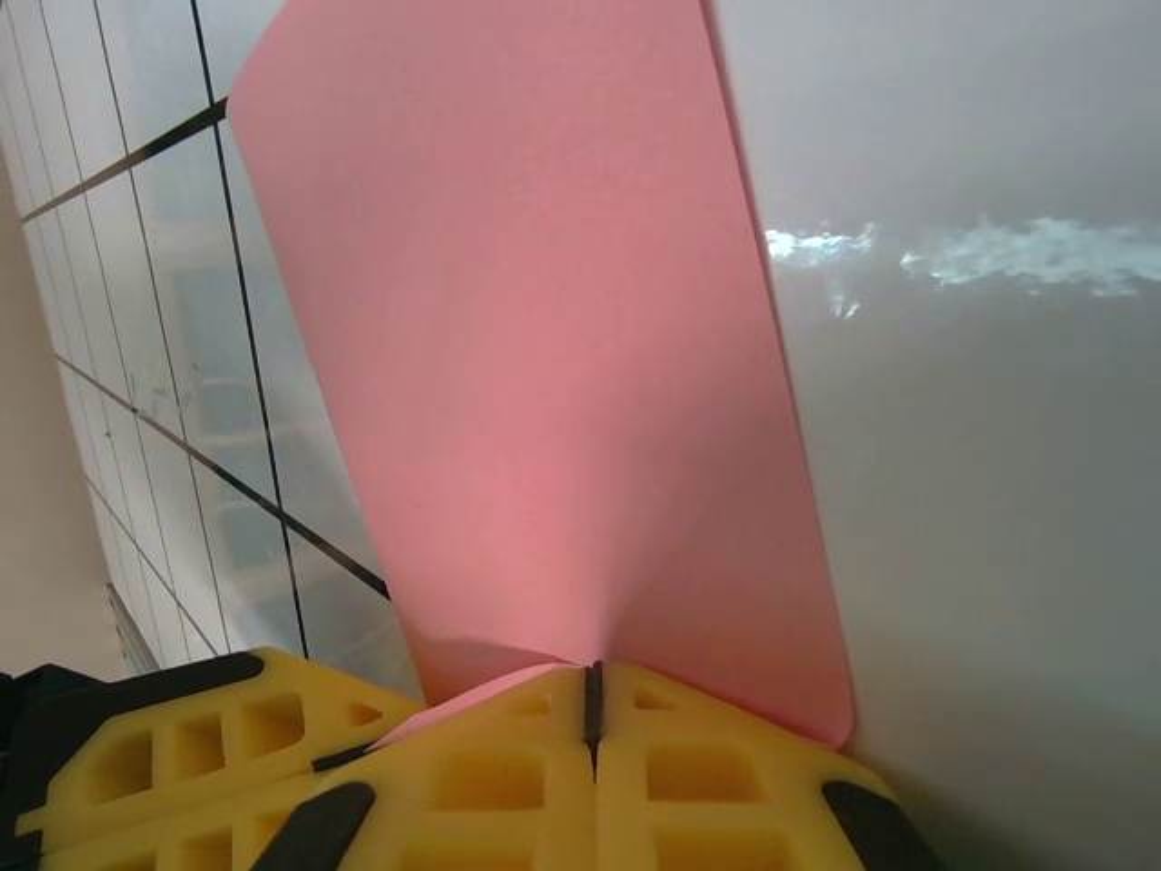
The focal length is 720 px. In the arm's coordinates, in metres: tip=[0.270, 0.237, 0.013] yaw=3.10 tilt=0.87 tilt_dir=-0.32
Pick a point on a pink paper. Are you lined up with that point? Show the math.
Pink paper: pixel (501, 189)
Going straight down, the gripper lands at: (619, 694)
Gap right in the picture ≈ -0.017 m
Gap up in the picture ≈ 0.065 m
Picture right, in the arm's axes = (cos(yaw), sin(yaw)) = (cos(3.10), sin(3.10)) = (-0.999, 0.042)
Picture up, in the arm's axes = (-sin(yaw), cos(yaw)) = (-0.042, -0.999)
Move = gap right × picture right + gap up × picture up = -0.017 × (-0.999, 0.042) + 0.065 × (-0.042, -0.999) = (0.014, -0.066) m
Goal = tip + move = (0.270, 0.237) + (0.014, -0.066) = (0.284, 0.171) m
Distance to move = √(0.014² + (-0.066)²) = 0.067 m
Lined up (within 0.02 m)? 0.067 ≥ 0.02, so no
